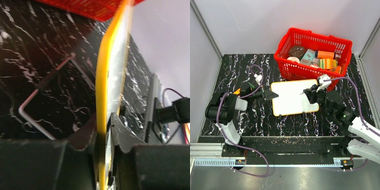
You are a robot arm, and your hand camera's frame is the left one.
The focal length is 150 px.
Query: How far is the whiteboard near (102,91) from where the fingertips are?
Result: about 0.065 m
